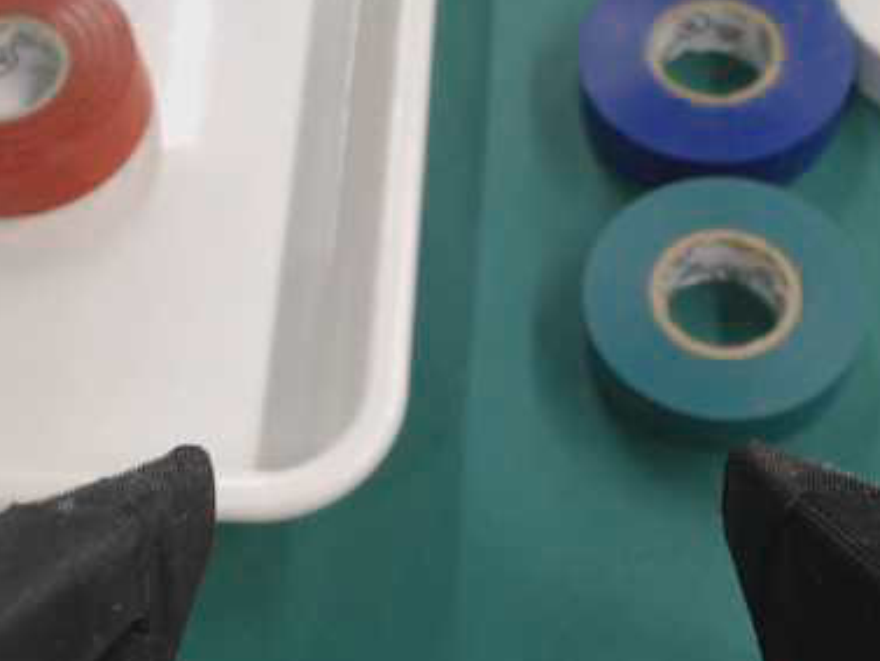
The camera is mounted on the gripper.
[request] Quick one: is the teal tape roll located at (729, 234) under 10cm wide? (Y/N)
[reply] Y
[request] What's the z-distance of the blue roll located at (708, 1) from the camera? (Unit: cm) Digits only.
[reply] 41.8
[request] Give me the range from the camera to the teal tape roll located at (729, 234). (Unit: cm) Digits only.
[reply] 38.3
